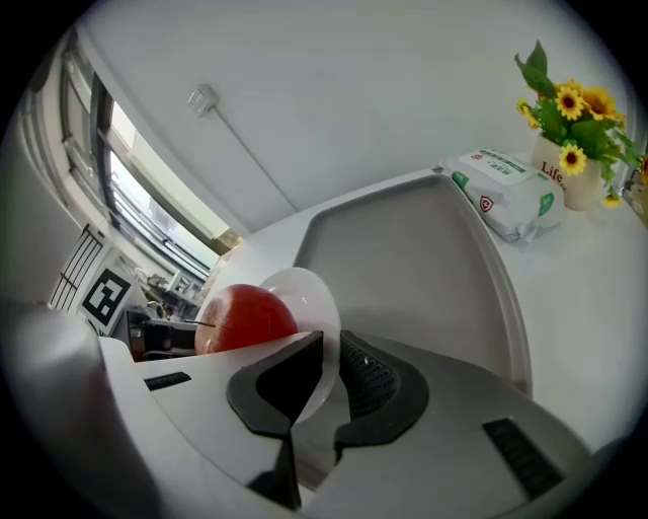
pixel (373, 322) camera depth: 14.5 cm.
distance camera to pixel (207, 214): 110.9 cm.
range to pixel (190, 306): 239.0 cm.
